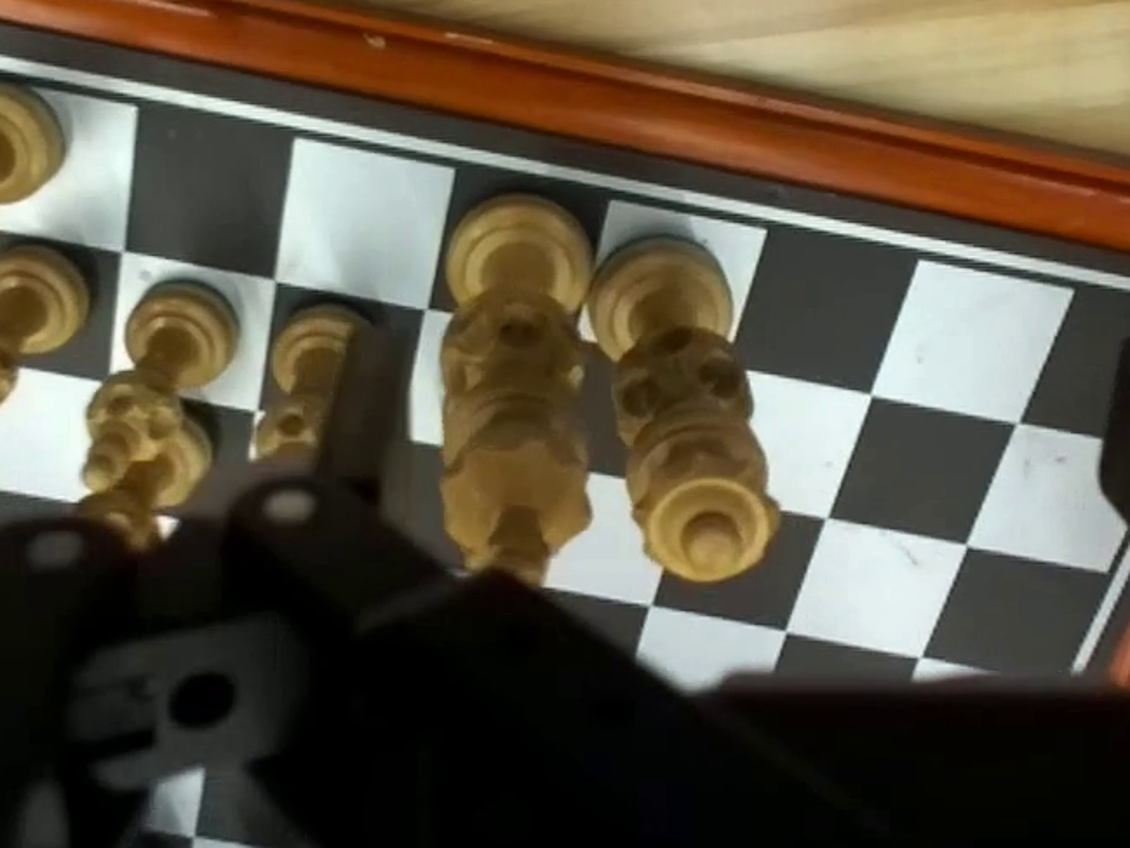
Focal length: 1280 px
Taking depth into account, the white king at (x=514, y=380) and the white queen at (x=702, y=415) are 3.7 cm apart.
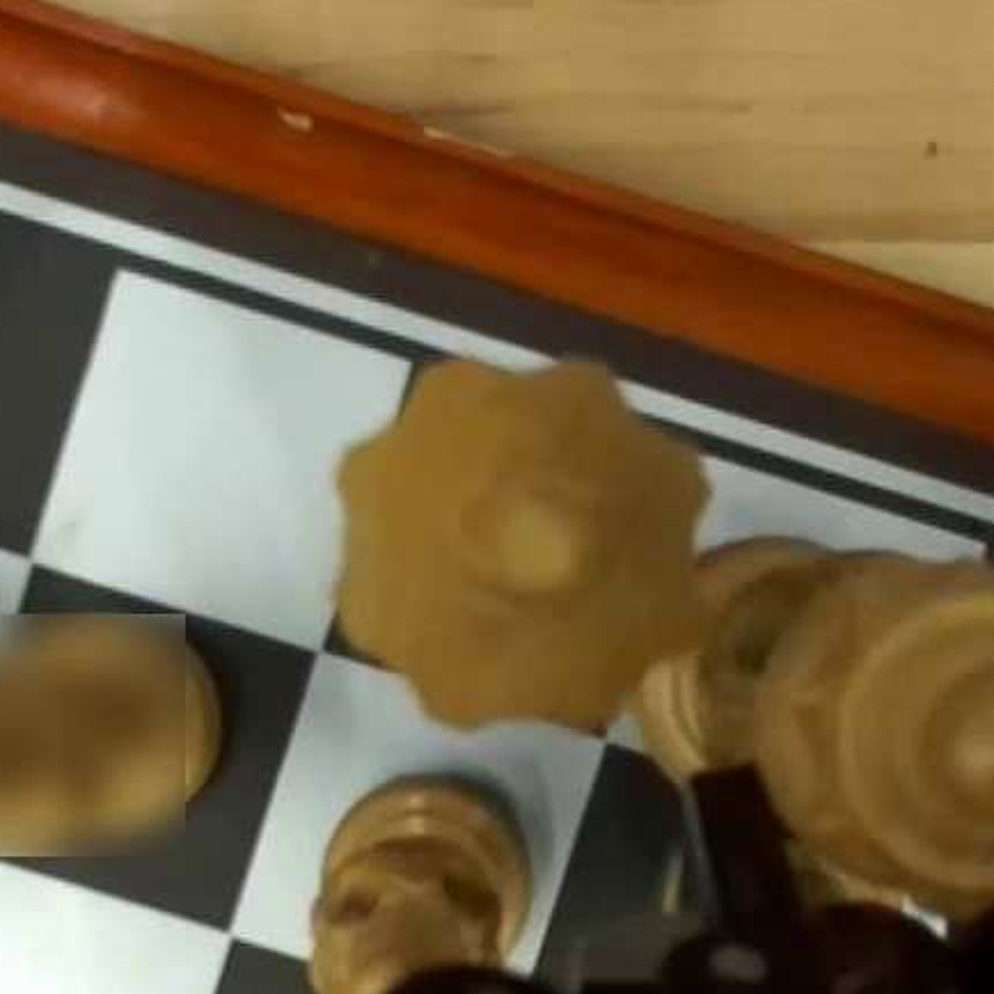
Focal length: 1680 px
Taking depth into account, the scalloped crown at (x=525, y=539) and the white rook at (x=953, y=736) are 4.5 cm apart.
